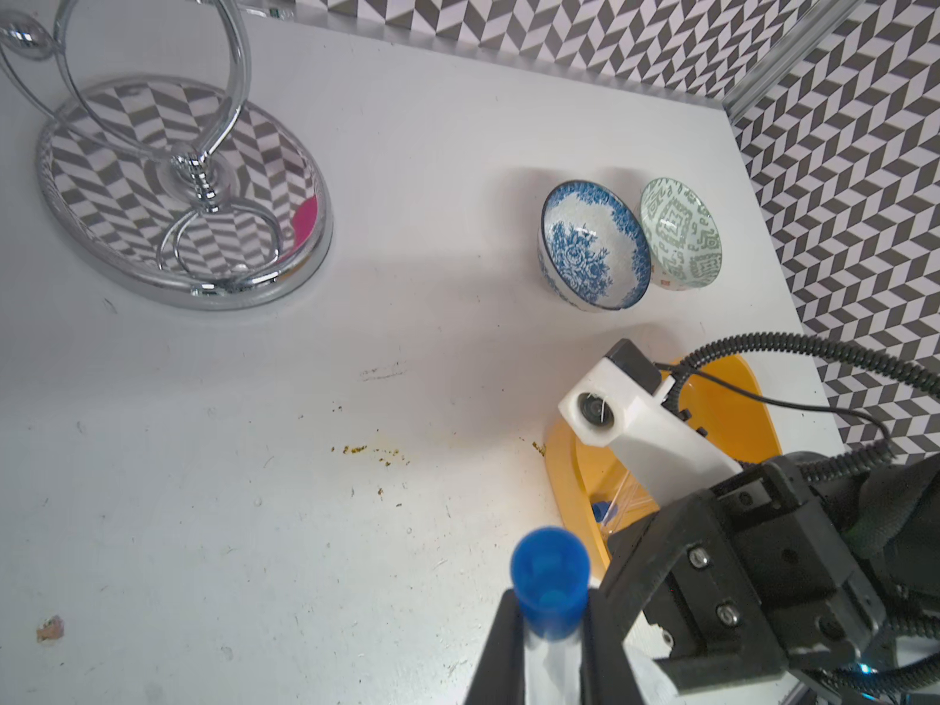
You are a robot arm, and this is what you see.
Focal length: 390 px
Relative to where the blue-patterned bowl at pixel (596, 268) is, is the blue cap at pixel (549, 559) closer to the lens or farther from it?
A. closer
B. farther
A
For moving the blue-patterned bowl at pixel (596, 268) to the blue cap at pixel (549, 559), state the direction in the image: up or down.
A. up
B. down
B
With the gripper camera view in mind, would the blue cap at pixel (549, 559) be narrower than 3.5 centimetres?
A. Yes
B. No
A
